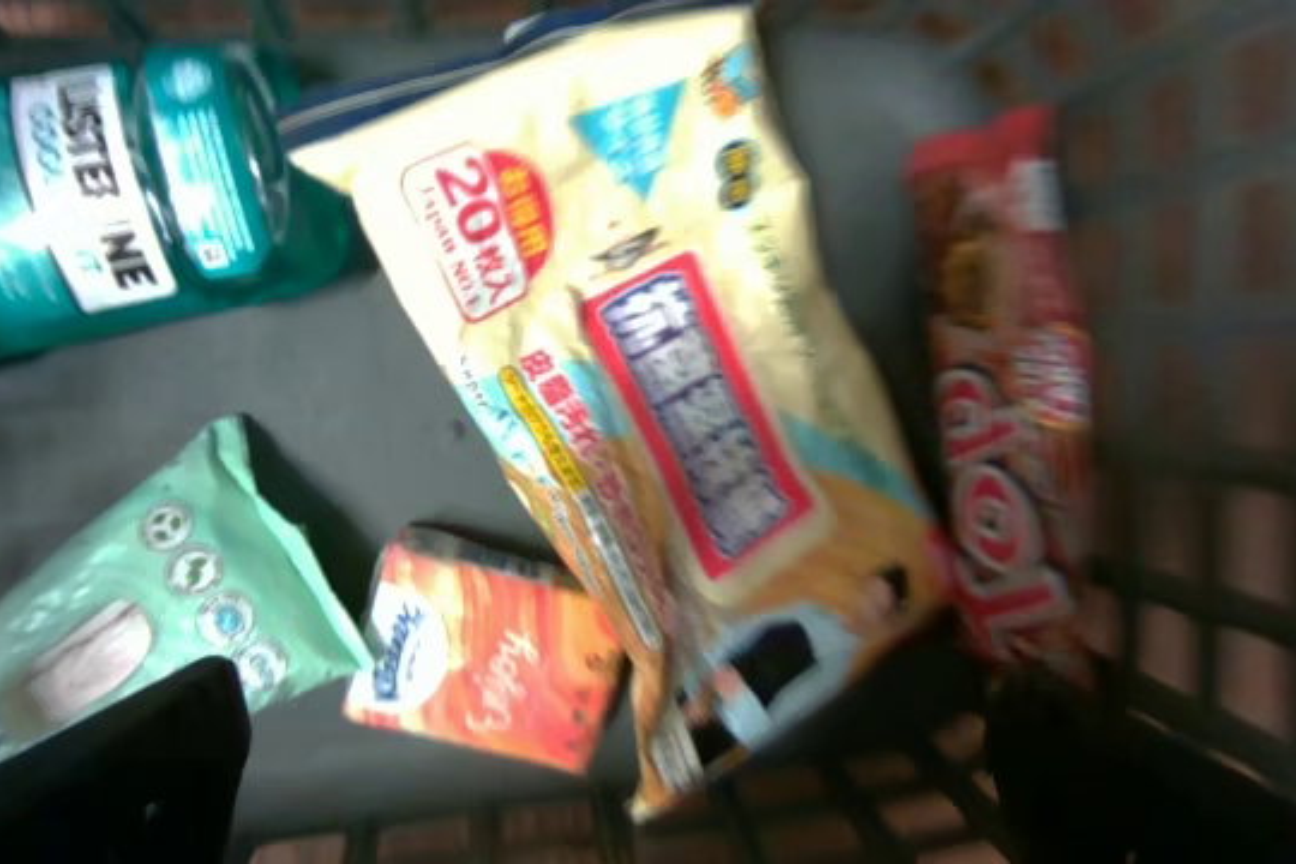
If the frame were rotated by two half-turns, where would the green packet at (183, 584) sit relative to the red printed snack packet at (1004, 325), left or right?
Left
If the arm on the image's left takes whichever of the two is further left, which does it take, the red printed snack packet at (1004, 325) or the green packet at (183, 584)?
The green packet
